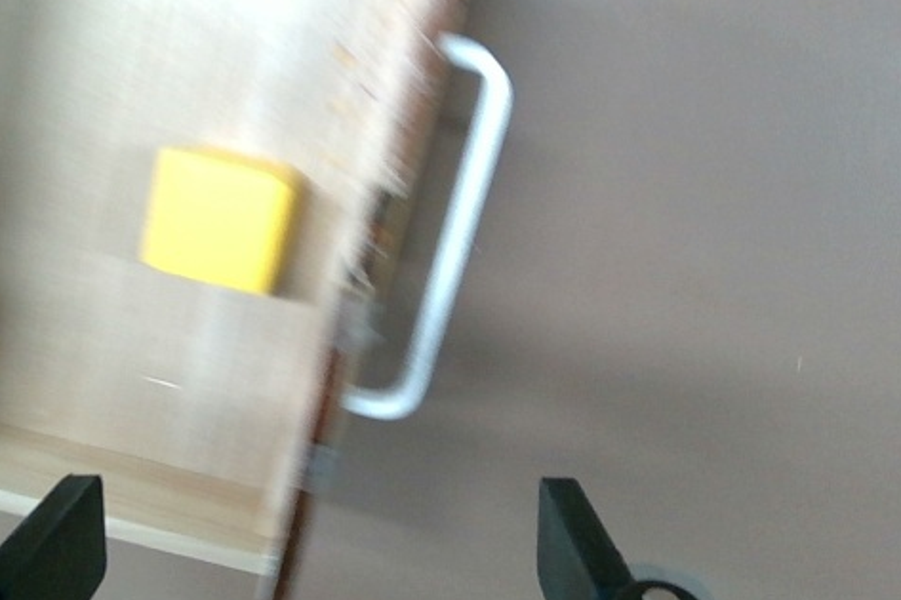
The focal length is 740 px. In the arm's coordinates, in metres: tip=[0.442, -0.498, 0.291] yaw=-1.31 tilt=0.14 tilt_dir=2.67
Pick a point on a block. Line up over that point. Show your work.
Block: at (218, 220)
Where the gripper would land: (375, 313)
Offset right in the picture ~ -0.066 m
Offset up in the picture ~ 0.035 m
Picture right, in the arm's axes = (cos(yaw), sin(yaw)) = (cos(-1.31), sin(-1.31)) = (0.258, -0.966)
Picture up, in the arm's axes = (-sin(yaw), cos(yaw)) = (0.966, 0.258)
Move = offset right * picture right + offset up * picture up = -0.066 * (0.258, -0.966) + 0.035 * (0.966, 0.258) = (0.017, 0.073) m
Target = tip + move = (0.442, -0.498) + (0.017, 0.073) = (0.459, -0.425) m
Distance to move = sqrt(0.017**2 + 0.073**2) = 0.075 m
Already lined up (within 0.02 m)? 0.075 >= 0.02, so no
